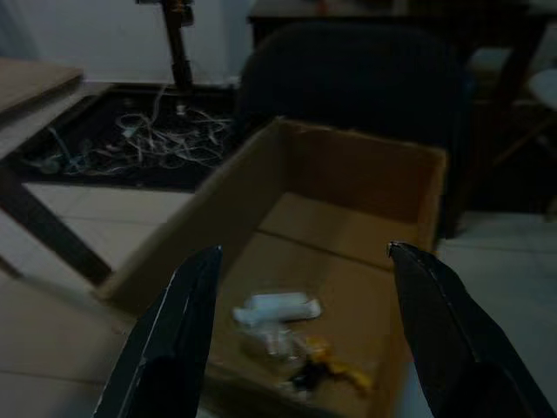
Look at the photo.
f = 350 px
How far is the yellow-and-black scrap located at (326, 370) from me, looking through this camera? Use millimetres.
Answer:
468 mm
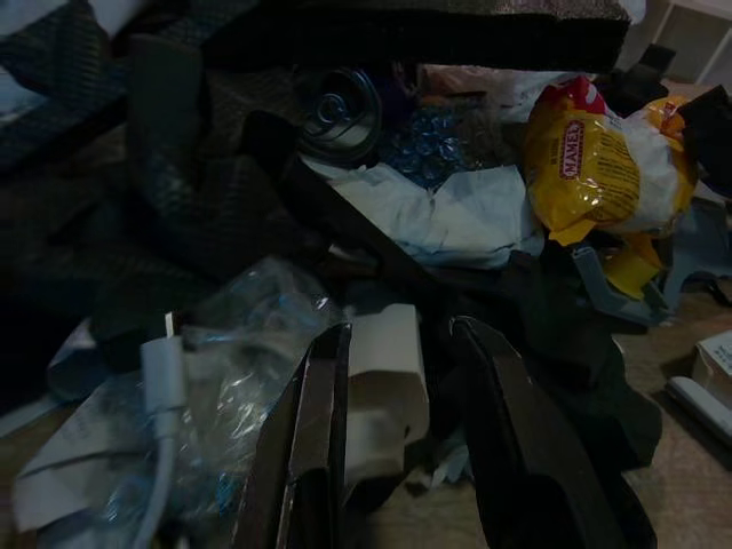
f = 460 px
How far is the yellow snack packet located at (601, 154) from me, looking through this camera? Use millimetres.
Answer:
190 mm
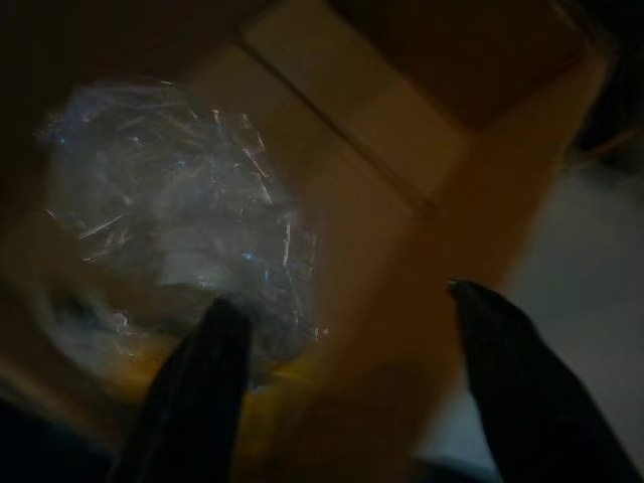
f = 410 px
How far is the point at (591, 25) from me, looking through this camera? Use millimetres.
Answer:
386 mm
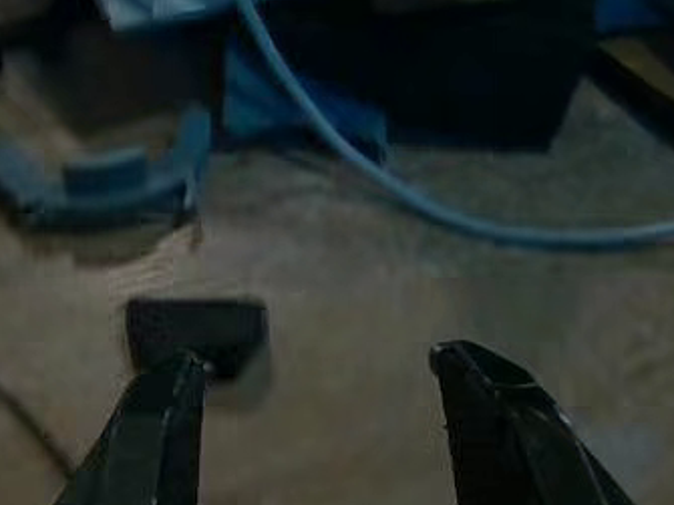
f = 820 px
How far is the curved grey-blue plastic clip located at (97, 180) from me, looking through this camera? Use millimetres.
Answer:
226 mm
